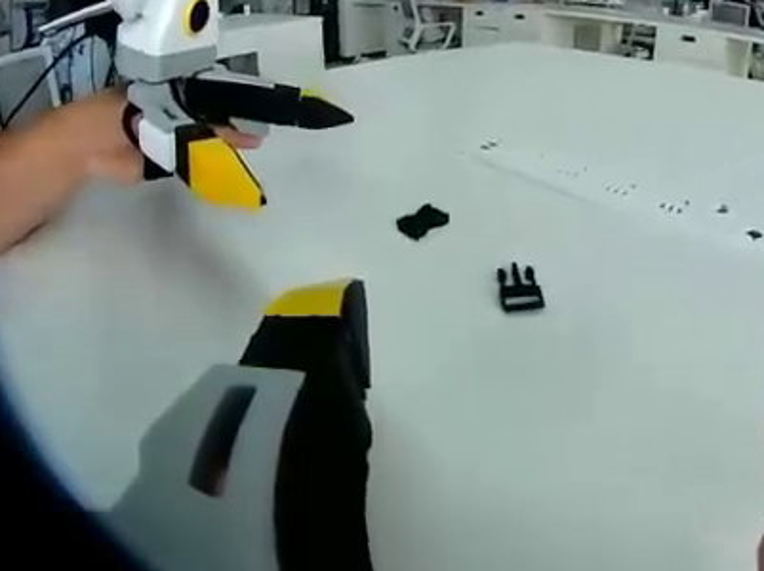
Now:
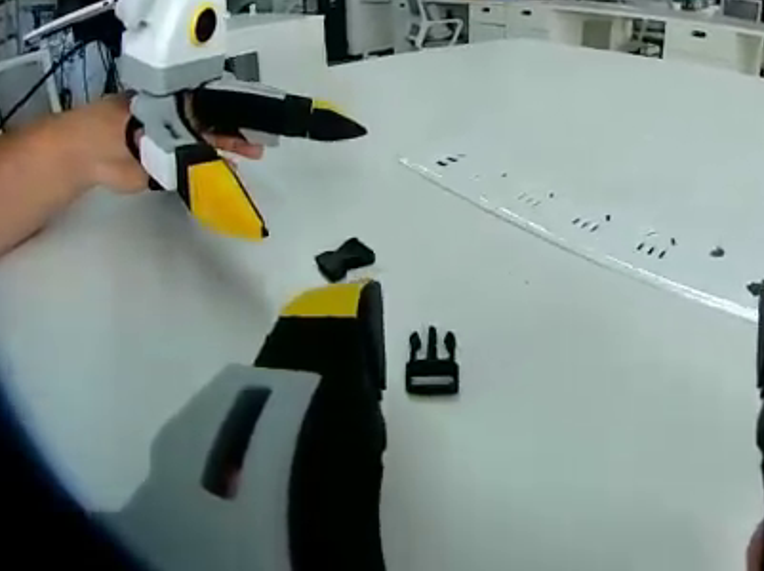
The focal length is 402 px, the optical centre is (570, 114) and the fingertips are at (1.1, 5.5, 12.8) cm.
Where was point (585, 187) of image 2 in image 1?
[609, 165]
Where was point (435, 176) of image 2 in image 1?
[483, 156]
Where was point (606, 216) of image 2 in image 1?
[632, 185]
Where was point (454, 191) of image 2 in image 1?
[501, 169]
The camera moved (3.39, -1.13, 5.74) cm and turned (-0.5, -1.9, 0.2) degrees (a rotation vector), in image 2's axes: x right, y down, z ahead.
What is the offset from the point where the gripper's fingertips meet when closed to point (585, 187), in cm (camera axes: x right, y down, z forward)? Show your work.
In image 1: (609, 165)
Lens distortion: small
Corrected for the turn = (609, 165) rotated by (0.5, 1.9, -0.2) degrees = (623, 161)
Shift in x = 623 - 585 = 38 px
Pixels from centre = 623 - 570 = 53 px
Depth = (focal length · move right - pixels from centre · move ahead) / shift = (402 · 3.39 - 53 · 5.74) / 38 = (1362.78 - 304.22) / 38 = 1058.56 / 38 = 27.9 cm
Right of the camera = (x - centre x) · depth / focal length = (585 - 570) · 27.9 / 402 = 1.0 cm
Down from the camera = (y - centre y) · depth / focal length = (187 - 114) · 27.9 / 402 = 5.1 cm
Offset = (right, down, depth) - fingertips = (1.0, 5.1, 27.9) - (1.1, 5.5, 12.8) = (-0.1, -0.4, 15.1) cm
Between the fingers? no
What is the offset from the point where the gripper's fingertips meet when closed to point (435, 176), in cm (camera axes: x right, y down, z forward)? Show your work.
In image 1: (483, 156)
Lens distortion: too large to triangulate
Estimated depth ≈ 27.8 cm
Right of the camera ≈ -9.8 cm
Down from the camera ≈ 4.5 cm
Offset = (right, down, depth) - fingertips = (-9.8, 4.5, 27.8) - (1.1, 5.5, 12.8) = (-10.9, -1.0, 15.0) cm
Between the fingers? no
